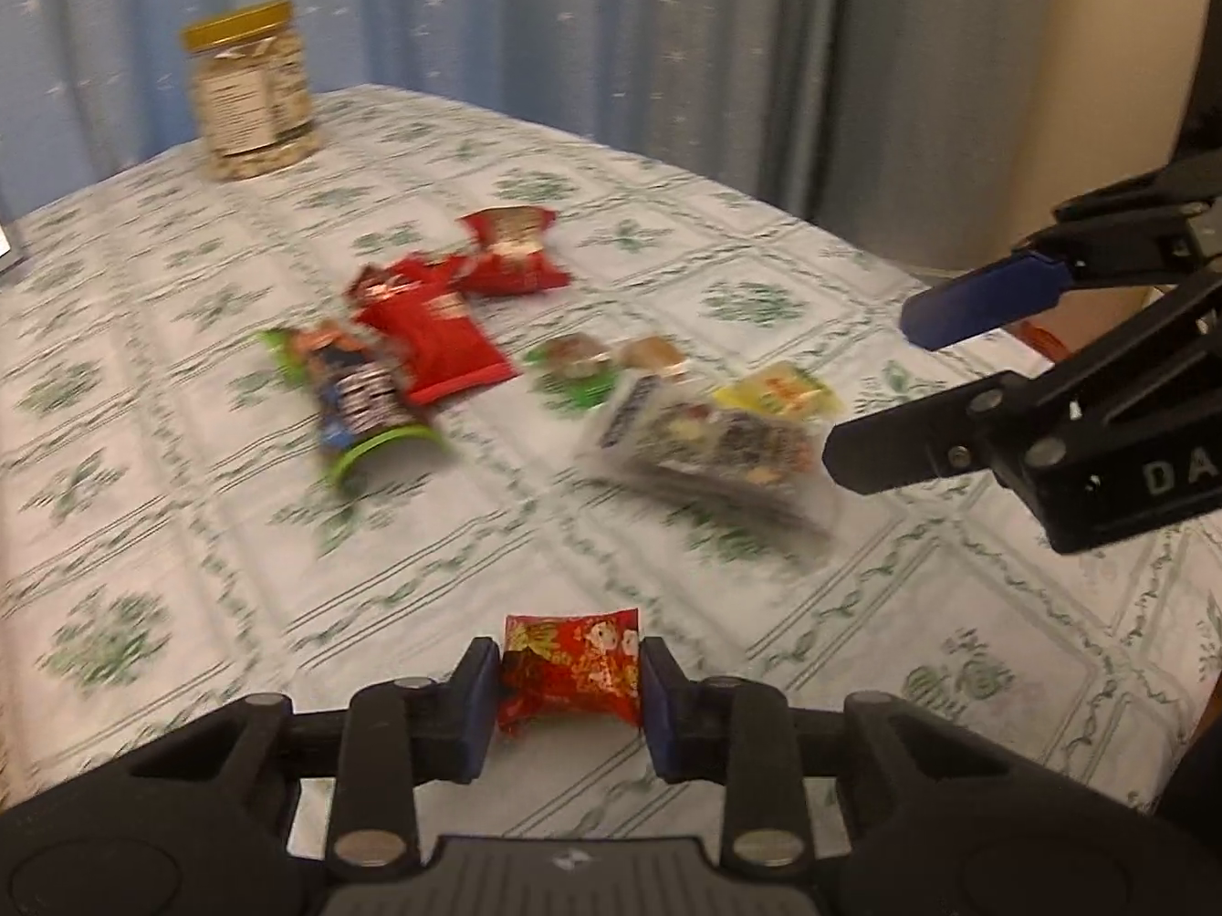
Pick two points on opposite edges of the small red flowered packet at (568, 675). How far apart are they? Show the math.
True size ≈ 2.2 cm
Edge pixels: (565, 617), (570, 714)
Size in pixels = √((570 - 565)² + (714 - 617)²) = 97 px
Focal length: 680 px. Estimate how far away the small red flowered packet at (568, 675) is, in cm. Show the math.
Distance = focal length × true size / size in pixels = 680 × 2.2 / 97 = 15.4 cm
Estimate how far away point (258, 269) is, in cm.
34.1
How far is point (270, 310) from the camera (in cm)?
31.3
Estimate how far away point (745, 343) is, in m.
0.284
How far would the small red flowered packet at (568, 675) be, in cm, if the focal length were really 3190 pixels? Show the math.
Distance = focal length × true size / size in pixels = 3190 × 2.2 / 97 = 72.4 cm
